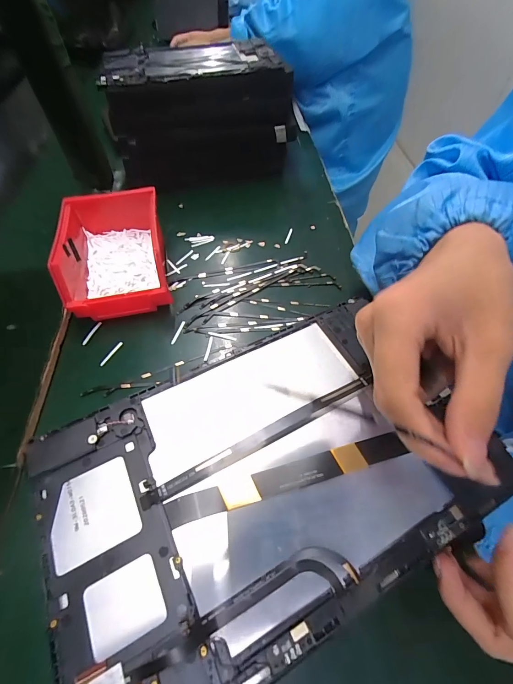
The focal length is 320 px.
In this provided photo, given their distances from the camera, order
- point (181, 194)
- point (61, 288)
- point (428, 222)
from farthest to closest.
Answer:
point (181, 194)
point (61, 288)
point (428, 222)

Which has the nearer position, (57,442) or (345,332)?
(57,442)

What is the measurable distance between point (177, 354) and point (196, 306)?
66 mm

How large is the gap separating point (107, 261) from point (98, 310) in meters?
0.076

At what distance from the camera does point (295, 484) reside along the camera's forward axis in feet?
0.556

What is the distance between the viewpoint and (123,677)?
0.416ft

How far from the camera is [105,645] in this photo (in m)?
0.133

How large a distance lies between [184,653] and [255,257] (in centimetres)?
36.8

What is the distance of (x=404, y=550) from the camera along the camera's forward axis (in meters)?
0.153

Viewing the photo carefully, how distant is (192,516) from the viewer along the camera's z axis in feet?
0.526

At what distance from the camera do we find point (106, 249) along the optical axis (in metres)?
0.382

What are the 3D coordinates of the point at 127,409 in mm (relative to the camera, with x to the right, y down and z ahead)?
(-78, 41, 191)

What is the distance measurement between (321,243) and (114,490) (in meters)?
0.376

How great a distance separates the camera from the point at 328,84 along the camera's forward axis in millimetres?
646

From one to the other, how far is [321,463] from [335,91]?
2.519 ft

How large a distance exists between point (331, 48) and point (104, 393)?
2.429ft

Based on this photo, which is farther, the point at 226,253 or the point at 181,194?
the point at 181,194

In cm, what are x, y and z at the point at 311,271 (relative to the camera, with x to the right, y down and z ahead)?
(6.8, -8.8, 39.2)

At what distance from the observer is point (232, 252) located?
417 millimetres

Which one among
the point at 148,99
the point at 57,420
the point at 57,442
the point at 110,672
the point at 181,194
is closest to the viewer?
the point at 110,672

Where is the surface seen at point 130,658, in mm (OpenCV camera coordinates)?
(-52, 131, 131)

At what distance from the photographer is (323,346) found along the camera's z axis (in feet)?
0.727

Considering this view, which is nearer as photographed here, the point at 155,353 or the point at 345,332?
the point at 345,332
